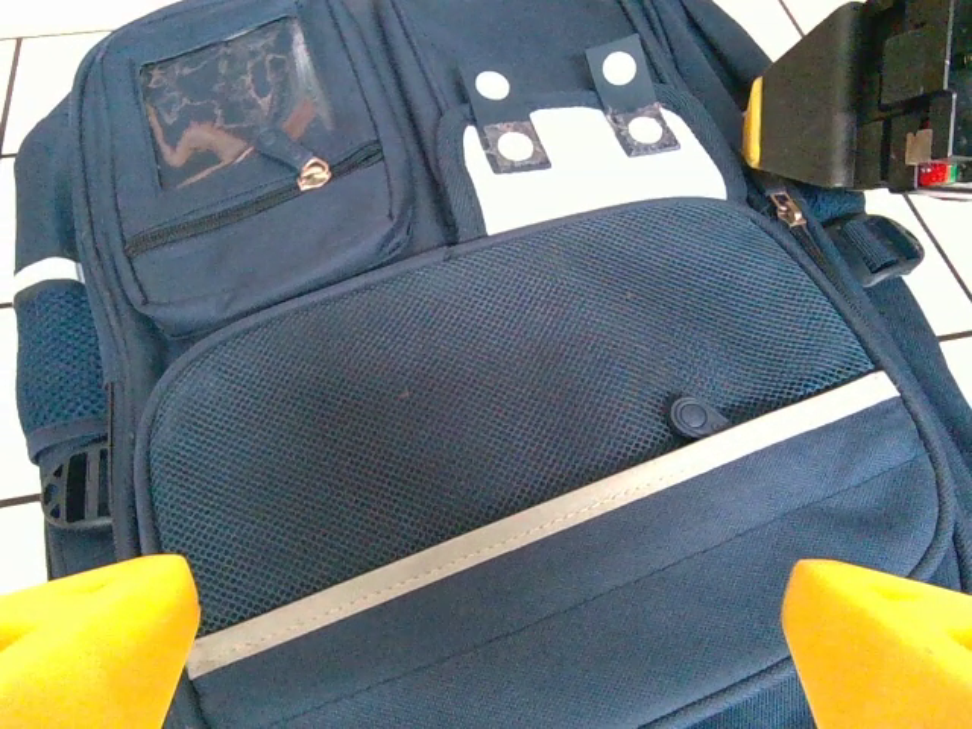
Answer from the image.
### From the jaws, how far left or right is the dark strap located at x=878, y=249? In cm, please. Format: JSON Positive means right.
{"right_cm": 16.1}

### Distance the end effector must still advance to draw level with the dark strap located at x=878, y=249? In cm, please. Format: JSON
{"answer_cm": 17.4}

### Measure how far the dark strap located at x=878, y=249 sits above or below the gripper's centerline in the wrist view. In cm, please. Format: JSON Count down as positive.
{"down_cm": -0.7}

